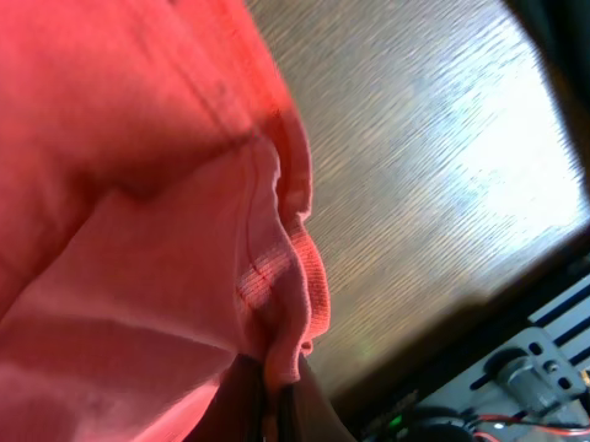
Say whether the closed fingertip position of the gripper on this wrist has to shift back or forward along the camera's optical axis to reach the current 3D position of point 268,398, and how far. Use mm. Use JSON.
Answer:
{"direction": "back", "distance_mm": 22}

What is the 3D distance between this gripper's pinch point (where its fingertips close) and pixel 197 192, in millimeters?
111

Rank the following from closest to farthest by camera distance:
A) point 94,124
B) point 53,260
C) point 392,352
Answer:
point 94,124 < point 53,260 < point 392,352

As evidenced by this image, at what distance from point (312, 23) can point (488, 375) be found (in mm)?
215

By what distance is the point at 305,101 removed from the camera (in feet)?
0.662

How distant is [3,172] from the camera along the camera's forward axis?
19.2 cm

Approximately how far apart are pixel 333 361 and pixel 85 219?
0.173m

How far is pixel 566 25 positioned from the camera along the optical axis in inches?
7.62

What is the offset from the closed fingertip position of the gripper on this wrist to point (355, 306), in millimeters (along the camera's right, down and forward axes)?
(43, 18, 152)

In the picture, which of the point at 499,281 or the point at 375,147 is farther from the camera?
the point at 499,281

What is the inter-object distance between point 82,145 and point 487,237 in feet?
0.748

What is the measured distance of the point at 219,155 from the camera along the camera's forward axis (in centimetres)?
19.3

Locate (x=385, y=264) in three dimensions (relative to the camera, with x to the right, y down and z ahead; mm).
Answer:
(53, 26, 239)

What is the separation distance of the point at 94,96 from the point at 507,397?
281 millimetres

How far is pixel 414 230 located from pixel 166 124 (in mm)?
147

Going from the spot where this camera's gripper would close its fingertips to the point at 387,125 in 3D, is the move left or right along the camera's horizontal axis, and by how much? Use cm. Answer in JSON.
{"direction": "right", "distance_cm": 5.5}

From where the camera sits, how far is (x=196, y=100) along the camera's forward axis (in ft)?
0.600

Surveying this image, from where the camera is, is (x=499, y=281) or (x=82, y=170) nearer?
(x=82, y=170)

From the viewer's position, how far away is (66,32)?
17.1cm

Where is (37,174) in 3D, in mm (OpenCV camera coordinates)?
(-132, -24, 195)

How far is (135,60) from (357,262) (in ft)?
0.517

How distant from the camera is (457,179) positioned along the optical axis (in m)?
0.226

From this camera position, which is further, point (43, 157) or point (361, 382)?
point (361, 382)

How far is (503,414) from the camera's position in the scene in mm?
247

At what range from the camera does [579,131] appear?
224 mm

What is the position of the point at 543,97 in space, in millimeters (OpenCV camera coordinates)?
(129, -65, 215)

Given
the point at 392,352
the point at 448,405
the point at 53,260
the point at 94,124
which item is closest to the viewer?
the point at 94,124
